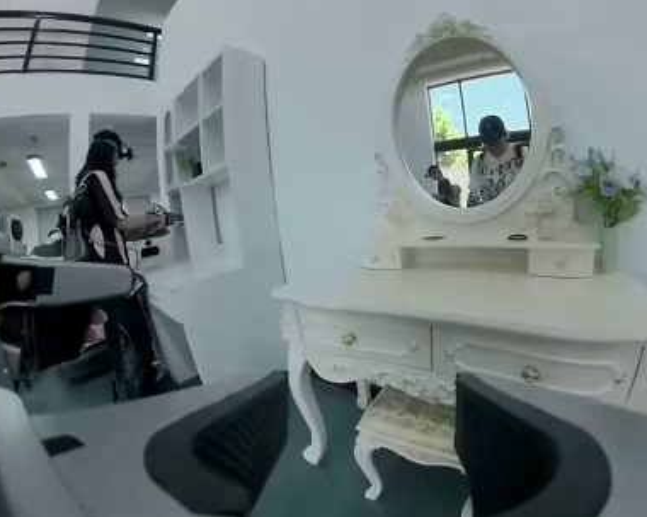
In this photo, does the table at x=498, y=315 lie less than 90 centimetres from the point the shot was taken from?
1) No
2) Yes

2

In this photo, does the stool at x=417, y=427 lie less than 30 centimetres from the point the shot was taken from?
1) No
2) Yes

1

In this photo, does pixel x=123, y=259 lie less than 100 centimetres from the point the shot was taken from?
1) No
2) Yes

1

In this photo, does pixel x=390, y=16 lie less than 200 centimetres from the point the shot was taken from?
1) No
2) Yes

2

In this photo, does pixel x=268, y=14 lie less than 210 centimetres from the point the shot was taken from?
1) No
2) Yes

2

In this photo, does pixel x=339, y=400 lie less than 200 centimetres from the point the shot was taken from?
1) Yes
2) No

1

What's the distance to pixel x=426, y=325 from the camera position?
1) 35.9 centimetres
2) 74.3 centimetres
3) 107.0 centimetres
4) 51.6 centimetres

4

